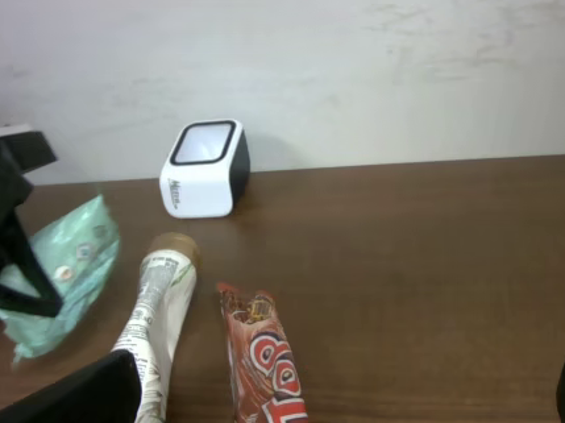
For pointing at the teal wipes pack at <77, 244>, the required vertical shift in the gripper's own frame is down.
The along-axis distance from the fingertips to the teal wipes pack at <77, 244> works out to 17 centimeters.
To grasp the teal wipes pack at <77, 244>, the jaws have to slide left.
